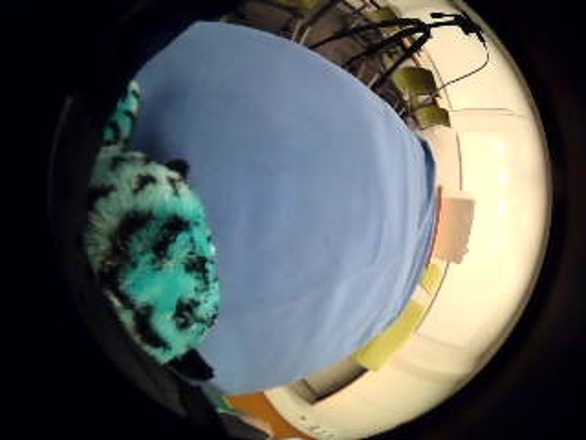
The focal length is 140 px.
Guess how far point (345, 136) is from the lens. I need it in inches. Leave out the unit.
3.7
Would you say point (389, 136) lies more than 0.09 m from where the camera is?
Yes.
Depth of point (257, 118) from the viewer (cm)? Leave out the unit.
6.2
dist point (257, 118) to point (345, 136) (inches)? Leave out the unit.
2.6
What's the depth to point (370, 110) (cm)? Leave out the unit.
10.8
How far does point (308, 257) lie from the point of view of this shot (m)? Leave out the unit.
0.088
